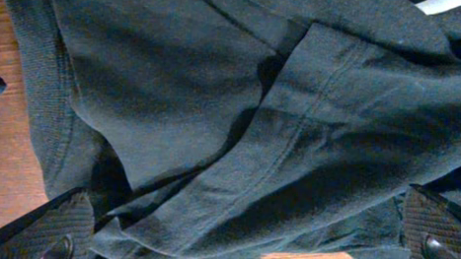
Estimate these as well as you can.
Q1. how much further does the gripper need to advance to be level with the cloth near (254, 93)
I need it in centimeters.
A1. 5.8

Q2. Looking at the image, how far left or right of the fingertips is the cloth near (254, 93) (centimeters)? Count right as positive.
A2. 0.3

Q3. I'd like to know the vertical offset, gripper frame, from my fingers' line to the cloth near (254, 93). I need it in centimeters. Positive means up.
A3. 0.7

